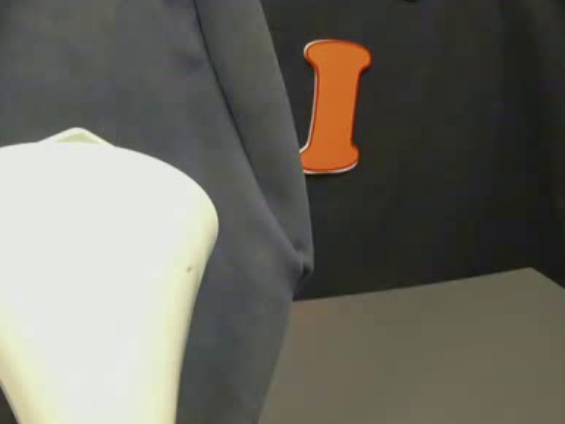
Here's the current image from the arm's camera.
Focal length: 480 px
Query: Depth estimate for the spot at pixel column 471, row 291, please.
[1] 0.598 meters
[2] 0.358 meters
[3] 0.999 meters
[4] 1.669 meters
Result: 1
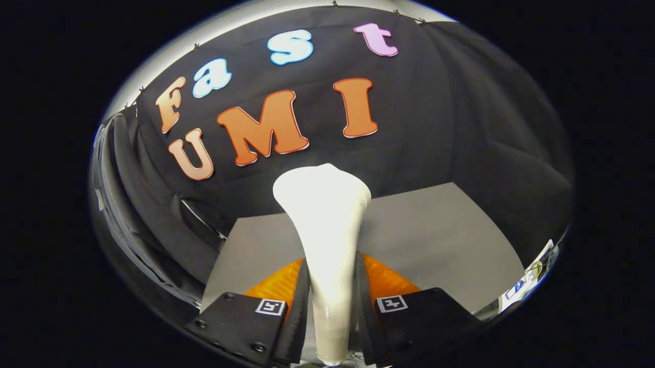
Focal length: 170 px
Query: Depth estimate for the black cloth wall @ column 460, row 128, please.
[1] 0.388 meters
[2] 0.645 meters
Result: 2
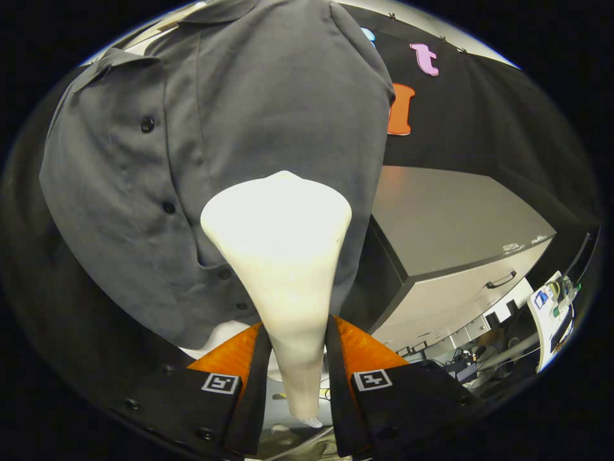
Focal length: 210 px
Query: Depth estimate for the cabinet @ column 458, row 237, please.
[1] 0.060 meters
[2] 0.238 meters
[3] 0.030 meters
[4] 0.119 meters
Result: 2
